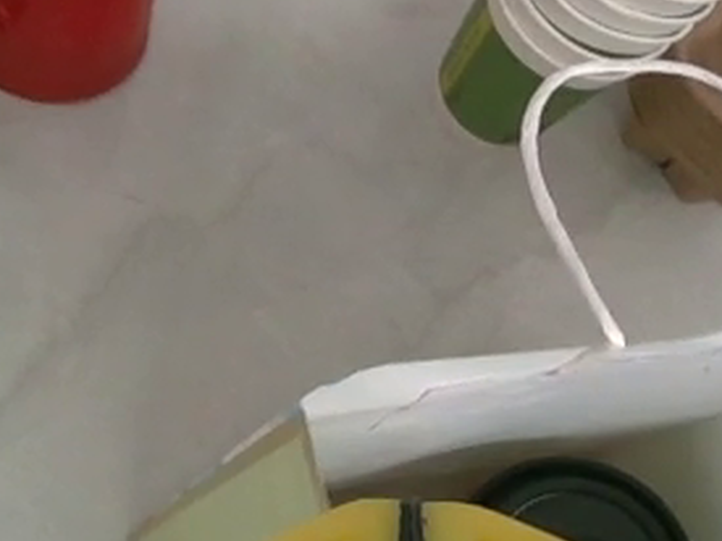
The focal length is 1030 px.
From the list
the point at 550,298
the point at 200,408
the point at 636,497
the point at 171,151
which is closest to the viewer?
the point at 636,497

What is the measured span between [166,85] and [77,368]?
0.146 m

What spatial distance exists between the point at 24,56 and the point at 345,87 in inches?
6.49

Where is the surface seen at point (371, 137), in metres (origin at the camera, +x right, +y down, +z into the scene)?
(0.006, -0.069, 0.533)

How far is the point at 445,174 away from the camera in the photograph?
53.8cm

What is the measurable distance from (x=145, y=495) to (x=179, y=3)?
0.243 metres

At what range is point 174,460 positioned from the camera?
45.2 cm

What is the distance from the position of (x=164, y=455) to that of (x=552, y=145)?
0.267 m

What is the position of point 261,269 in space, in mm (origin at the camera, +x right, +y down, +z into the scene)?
(-47, -1, 491)

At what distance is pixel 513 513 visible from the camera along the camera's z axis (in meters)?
0.351

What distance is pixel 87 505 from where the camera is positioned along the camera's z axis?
43.5 centimetres

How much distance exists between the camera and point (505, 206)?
0.544m

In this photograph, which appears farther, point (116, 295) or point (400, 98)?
point (400, 98)

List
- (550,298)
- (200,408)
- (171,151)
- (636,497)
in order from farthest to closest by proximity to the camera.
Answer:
(550,298)
(171,151)
(200,408)
(636,497)

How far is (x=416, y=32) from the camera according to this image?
0.563 m

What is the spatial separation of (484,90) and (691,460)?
0.199 metres

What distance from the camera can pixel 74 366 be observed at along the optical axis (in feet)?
1.478

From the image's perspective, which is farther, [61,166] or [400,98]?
[400,98]

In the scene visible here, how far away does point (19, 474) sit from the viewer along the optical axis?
431 millimetres

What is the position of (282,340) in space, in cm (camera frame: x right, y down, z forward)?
(-3.6, 3.1, 48.3)

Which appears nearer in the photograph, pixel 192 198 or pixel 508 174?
pixel 192 198

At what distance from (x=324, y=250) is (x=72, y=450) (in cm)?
14.6

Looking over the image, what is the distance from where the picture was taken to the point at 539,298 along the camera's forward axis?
0.533 m
